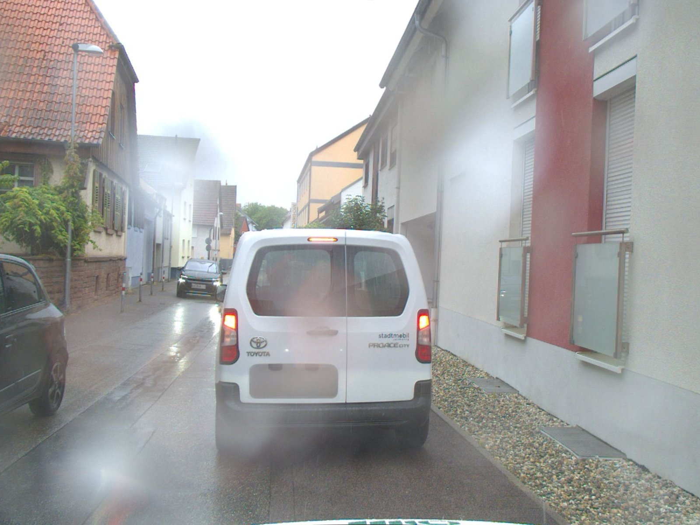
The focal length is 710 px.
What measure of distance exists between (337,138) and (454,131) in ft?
137

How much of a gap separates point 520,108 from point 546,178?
58.5 inches

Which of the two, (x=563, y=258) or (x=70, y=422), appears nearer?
(x=70, y=422)

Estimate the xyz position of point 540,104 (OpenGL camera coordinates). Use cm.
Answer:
(231, 183, -851)

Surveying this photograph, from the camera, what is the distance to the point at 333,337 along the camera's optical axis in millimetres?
5448

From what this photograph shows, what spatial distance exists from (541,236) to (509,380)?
2.02 meters

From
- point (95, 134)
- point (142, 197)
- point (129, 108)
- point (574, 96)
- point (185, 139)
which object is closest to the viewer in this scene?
point (574, 96)

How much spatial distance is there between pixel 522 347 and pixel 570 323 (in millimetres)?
1560

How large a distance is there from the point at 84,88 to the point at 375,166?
37.0 feet

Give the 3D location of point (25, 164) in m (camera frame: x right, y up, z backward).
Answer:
(-8.59, 2.46, -18.88)

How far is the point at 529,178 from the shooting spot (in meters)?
9.29

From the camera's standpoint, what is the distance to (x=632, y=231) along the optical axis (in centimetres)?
587

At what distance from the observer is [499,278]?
9.91 meters

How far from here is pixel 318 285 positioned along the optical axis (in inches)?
216

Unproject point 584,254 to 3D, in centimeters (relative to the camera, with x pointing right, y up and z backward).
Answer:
(230, 8, -688)

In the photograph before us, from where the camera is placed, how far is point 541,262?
8.23 meters

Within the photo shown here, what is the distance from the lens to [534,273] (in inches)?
333

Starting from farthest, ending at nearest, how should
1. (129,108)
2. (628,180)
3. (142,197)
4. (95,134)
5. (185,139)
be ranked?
(185,139)
(142,197)
(129,108)
(95,134)
(628,180)

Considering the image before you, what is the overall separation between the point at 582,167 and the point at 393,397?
3230 mm

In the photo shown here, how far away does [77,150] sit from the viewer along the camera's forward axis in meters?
18.6

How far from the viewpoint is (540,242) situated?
324 inches

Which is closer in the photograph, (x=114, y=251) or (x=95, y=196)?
(x=95, y=196)

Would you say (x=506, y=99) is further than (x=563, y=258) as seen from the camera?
Yes
